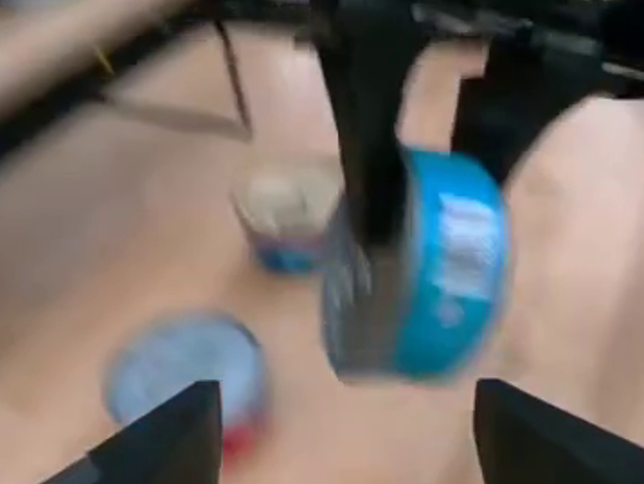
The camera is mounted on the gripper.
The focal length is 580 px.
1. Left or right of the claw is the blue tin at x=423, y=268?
right
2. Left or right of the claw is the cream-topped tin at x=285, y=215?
left
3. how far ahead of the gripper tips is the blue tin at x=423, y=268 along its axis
66 mm
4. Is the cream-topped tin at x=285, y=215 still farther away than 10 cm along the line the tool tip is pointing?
yes
